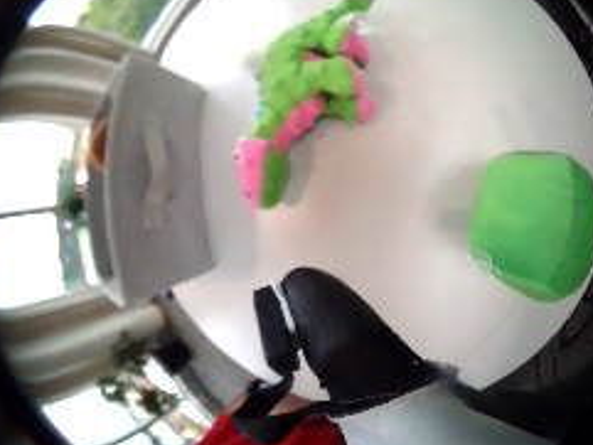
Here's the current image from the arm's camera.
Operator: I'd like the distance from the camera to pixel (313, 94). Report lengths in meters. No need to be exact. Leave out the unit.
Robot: 0.17
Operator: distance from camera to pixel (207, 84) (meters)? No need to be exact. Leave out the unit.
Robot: 0.28
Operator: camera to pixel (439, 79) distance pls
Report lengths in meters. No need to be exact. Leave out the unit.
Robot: 0.14
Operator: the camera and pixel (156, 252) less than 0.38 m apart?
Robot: Yes.
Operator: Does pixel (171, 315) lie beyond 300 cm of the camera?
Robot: No.
